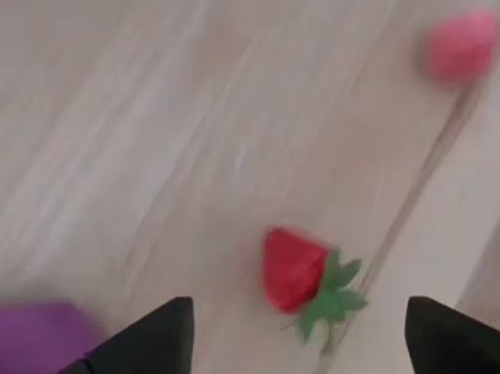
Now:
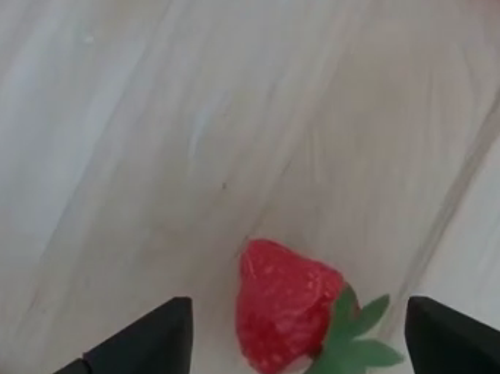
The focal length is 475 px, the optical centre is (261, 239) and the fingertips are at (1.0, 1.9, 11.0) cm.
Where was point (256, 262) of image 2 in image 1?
[274, 243]
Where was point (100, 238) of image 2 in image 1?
[174, 221]
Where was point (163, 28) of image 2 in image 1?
[223, 92]
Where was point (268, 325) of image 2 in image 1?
[282, 281]
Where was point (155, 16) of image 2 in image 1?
[220, 83]
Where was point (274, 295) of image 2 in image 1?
[285, 264]
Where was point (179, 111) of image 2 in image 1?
[228, 145]
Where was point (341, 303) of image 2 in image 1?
[329, 267]
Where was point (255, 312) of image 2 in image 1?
[274, 273]
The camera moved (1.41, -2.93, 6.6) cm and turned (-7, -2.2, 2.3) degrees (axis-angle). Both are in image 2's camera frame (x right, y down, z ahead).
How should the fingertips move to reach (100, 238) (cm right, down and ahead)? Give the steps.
Match in image 1: (174, 221)
Lens distortion: small
With the camera's turn undone = (174, 221) rotated by (7, 2.2, -2.3) degrees = (190, 166)
Disparity in x = 190 − 100 = 90 px
Pixels from centre = 190 − 261 = -71 px
Depth = (focal length × move right − pixels from centre × move ahead) ÷ disparity = (475 × 1.41 − (-71) × 6.6) ÷ 90 = (669.75 − (-468.6)) ÷ 90 = 1138.35 ÷ 90 = 12.6 cm
Right of the camera = (x − centre x) × depth ÷ focal length = (100 − 261) × 12.6 ÷ 475 = -4.3 cm
Down from the camera = (y − centre y) × depth ÷ focal length = (238 − 239) × 12.6 ÷ 475 = 0.0 cm
Offset = (right, down, depth) − fingertips = (-4.3, 0.0, 12.6) − (1.0, 1.9, 11.0) = (-5.3, -1.9, 1.6) cm
Between the fingers? no
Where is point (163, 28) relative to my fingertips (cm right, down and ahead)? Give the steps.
Match in image 1: (223, 92)
Lens distortion: small
With the camera's turn undone = (223, 92) rotated by (7, 2.2, -2.3) degrees = (233, 27)
Disparity in x = 233 − 163 = 70 px
Pixels from centre = 233 − 261 = -28 px
Depth = (focal length × move right − pixels from centre × move ahead) ÷ disparity = (475 × 1.41 − (-28) × 6.6) ÷ 70 = (669.75 − (-184.8)) ÷ 70 = 854.55 ÷ 70 = 12.2 cm
Right of the camera = (x − centre x) × depth ÷ focal length = (163 − 261) × 12.2 ÷ 475 = -2.5 cm
Down from the camera = (y − centre y) × depth ÷ focal length = (28 − 239) × 12.2 ÷ 475 = -5.4 cm
Offset = (right, down, depth) − fingertips = (-2.5, -5.4, 12.2) − (1.0, 1.9, 11.0) = (-3.5, -7.3, 1.2) cm
Between the fingers? no
